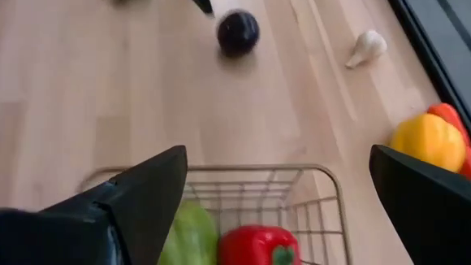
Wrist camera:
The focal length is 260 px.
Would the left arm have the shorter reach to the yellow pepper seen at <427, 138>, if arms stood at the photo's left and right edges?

No

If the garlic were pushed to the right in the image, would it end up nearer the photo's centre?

No

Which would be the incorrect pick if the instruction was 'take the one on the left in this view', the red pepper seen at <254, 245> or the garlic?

The garlic

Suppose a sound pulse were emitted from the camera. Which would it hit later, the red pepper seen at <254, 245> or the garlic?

The garlic

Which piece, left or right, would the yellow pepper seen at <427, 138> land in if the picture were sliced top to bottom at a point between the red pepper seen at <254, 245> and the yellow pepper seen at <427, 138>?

Right

